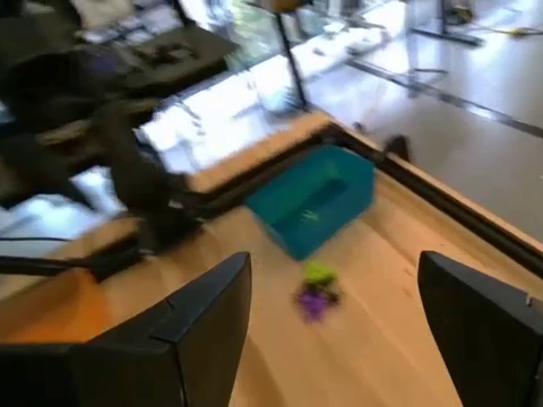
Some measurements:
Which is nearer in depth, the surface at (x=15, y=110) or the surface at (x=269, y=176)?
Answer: the surface at (x=15, y=110)
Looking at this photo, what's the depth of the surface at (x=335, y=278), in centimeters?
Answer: 49.9 centimetres
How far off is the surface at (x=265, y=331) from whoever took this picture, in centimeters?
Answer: 47.5 centimetres
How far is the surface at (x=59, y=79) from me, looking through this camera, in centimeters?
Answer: 31.1 centimetres
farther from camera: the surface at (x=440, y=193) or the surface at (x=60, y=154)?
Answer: the surface at (x=440, y=193)
